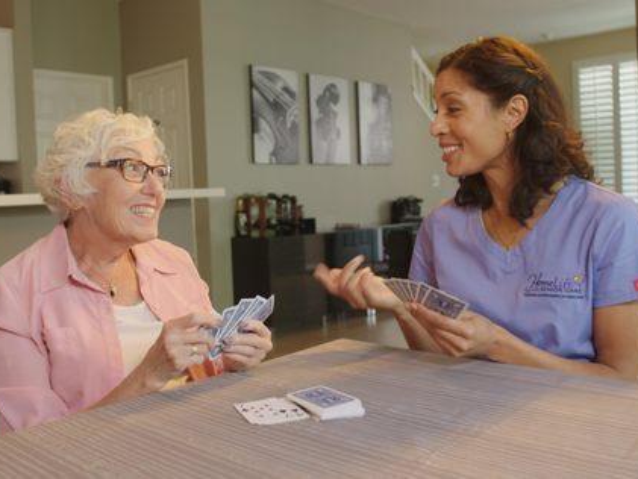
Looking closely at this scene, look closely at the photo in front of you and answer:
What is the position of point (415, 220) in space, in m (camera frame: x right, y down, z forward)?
(1.09, -0.21, 7.91)

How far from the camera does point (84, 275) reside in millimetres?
1637

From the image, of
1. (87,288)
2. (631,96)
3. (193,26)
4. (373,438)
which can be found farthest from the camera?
(631,96)

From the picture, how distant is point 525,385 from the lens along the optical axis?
4.24 feet

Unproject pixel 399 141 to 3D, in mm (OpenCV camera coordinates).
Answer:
(943, -1151, 8297)

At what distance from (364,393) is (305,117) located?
19.2 ft

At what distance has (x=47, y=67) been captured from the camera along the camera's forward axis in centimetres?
637

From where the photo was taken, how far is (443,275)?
1794 millimetres

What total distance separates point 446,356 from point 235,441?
25.9 inches

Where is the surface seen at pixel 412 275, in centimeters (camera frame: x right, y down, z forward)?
(26, 10, 195)

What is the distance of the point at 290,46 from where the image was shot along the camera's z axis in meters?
6.77

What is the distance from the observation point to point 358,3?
24.0 feet

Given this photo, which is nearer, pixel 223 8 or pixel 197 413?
pixel 197 413

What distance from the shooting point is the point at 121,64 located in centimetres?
696

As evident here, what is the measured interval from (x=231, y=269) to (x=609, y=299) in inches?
192

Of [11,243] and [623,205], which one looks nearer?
[623,205]

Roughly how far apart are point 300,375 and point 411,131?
737 centimetres

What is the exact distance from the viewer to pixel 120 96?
7.02 metres

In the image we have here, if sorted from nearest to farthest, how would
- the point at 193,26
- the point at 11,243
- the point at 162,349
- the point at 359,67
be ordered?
the point at 162,349
the point at 11,243
the point at 193,26
the point at 359,67

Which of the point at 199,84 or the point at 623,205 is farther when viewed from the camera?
the point at 199,84

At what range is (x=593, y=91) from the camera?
9.59 meters

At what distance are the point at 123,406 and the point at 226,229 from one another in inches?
195

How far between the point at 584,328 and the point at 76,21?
6.16 m
